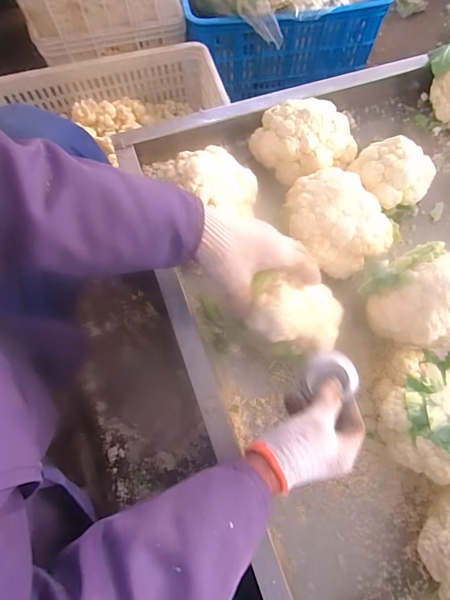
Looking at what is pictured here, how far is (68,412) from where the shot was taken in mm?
810

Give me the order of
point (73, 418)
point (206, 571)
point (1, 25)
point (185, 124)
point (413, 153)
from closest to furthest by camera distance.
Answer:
point (206, 571), point (413, 153), point (185, 124), point (73, 418), point (1, 25)

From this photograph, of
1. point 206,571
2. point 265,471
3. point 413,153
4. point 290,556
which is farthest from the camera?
point 413,153

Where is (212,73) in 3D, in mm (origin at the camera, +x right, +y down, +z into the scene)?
(-27, -538, 905)

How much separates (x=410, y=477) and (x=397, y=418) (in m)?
0.130

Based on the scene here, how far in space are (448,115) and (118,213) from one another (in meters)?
0.642

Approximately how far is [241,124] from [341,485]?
0.585 m

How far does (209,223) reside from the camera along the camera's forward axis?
400mm

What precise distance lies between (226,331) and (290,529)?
27.2 cm

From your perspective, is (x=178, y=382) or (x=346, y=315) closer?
(x=346, y=315)

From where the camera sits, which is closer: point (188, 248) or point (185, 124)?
point (188, 248)

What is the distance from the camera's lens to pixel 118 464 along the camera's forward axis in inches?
32.88

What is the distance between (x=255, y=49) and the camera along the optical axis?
0.966 meters

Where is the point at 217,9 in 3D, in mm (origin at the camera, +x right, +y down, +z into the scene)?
(-16, -707, 921)

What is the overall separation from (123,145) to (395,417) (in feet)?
1.827

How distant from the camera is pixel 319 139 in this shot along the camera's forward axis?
580 millimetres

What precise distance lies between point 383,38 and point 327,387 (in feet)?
4.563

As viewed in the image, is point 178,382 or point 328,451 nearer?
point 328,451

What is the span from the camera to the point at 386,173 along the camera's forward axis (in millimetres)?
560

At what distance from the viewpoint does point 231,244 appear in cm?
40.5

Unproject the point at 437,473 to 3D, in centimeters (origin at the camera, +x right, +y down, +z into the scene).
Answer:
(23.9, 19.4, 41.9)

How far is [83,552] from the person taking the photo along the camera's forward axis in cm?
32.8

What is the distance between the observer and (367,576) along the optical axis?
1.575 feet
